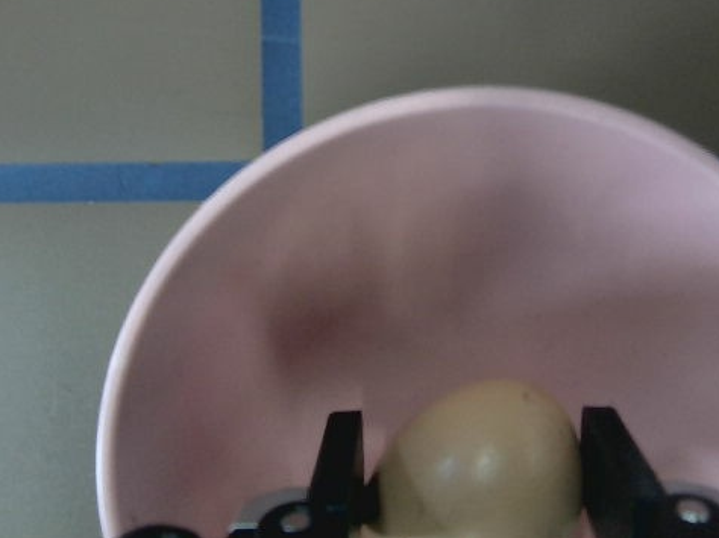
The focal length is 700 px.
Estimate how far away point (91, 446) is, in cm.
18.3
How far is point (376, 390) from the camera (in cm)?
17.6
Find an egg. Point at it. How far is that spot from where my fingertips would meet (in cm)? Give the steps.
Where the fingertips would meet: pixel (469, 450), depth ≈ 16.0 cm
Egg: pixel (477, 476), depth ≈ 13.2 cm
Ahead = object depth − fingertip depth = 13.2 − 16.0 = -2.8 cm
Right of the fingertips ≈ -0.1 cm
Down from the fingertips ≈ -0.5 cm
Total distance = √(ahead² + right² + down²) = √((-2.8)² + (-0.1)² + (-0.5)²) = 2.8 cm
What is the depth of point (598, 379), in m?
0.17
